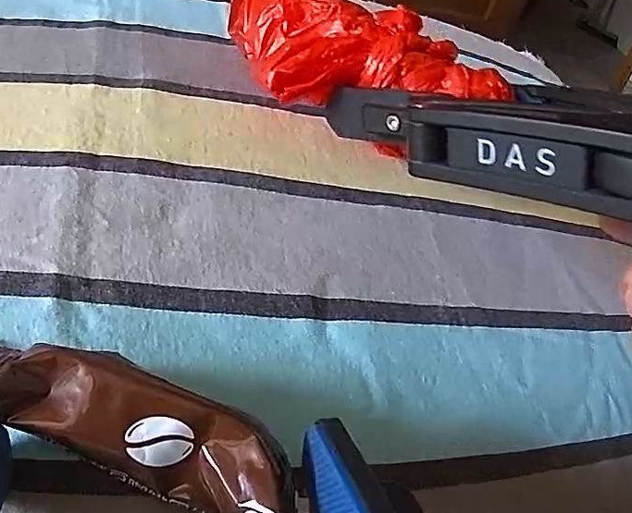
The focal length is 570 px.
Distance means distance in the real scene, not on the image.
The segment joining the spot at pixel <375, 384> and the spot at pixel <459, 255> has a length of 7.2cm.
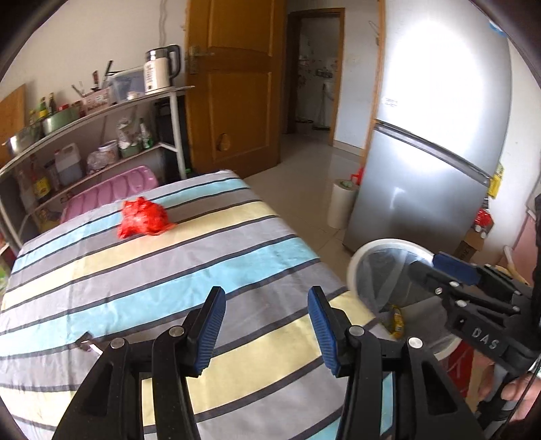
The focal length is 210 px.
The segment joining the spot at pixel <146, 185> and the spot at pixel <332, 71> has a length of 351.1cm.
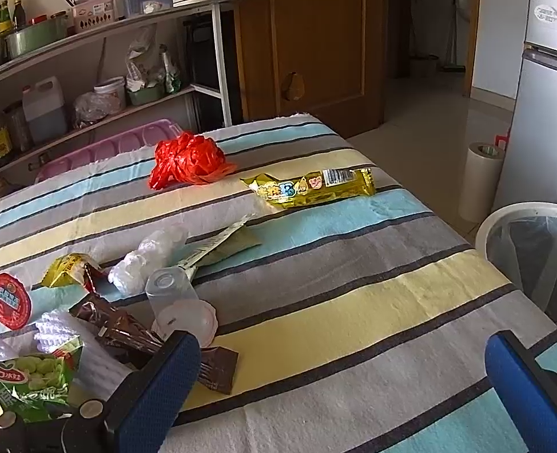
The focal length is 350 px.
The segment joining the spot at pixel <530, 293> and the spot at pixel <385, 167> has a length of 105.7cm.
